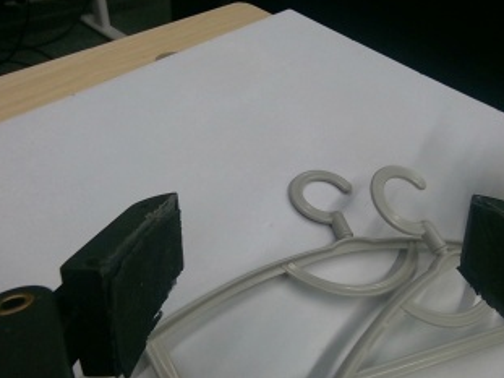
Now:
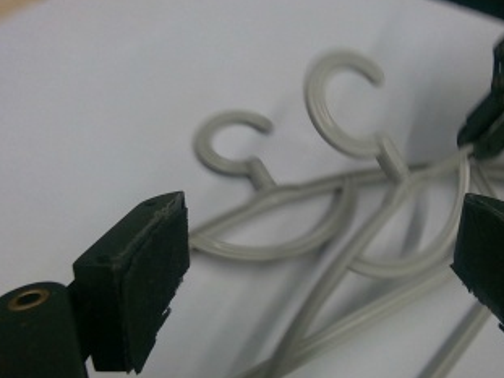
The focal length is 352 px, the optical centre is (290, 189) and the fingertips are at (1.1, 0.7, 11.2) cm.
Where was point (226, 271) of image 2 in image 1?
[309, 299]
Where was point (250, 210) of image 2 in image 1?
[331, 252]
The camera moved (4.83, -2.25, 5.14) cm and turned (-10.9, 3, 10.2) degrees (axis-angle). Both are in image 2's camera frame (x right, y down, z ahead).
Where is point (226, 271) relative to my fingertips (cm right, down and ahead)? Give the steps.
Same point in image 1: (309, 299)
Lens distortion: small
Corrected for the turn = (309, 299) rotated by (10.9, -3, -10.2) degrees = (303, 226)
Disparity in x = 303 - 226 = 77 px
Pixels from centre = 303 - 290 = 13 px
Depth = (focal length * move right - pixels from centre * move ahead) / disparity = (352 * 4.83 - 13 * 5.14) / 77 = (1700.16 - 66.82) / 77 = 1633.34 / 77 = 21.2 cm
Right of the camera = (x - centre x) * depth / focal length = (226 - 290) * 21.2 / 352 = -3.9 cm
Down from the camera = (y - centre y) * depth / focal length = (271 - 189) * 21.2 / 352 = 4.9 cm
From the fingertips = (right, down, depth) - fingertips = (-3.9, 4.9, 21.2) - (1.1, 0.7, 11.2) = (-5.0, 4.2, 10.0) cm
Between the fingers? no
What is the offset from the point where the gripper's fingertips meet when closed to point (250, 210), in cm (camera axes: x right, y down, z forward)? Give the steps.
Same point in image 1: (331, 252)
Lens distortion: small
Corrected for the turn = (331, 252) rotated by (10.9, -3, -10.2) degrees = (316, 178)
Disparity in x = 316 - 250 = 66 px
Pixels from centre = 316 - 290 = 26 px
Depth = (focal length * move right - pixels from centre * move ahead) / disparity = (352 * 4.83 - 26 * 5.14) / 66 = (1700.16 - 133.64) / 66 = 1566.52 / 66 = 23.7 cm
Right of the camera = (x - centre x) * depth / focal length = (250 - 290) * 23.7 / 352 = -2.7 cm
Down from the camera = (y - centre y) * depth / focal length = (210 - 189) * 23.7 / 352 = 1.4 cm
From the fingertips = (right, down, depth) - fingertips = (-2.7, 1.4, 23.7) - (1.1, 0.7, 11.2) = (-3.8, 0.7, 12.5) cm
Between the fingers? no
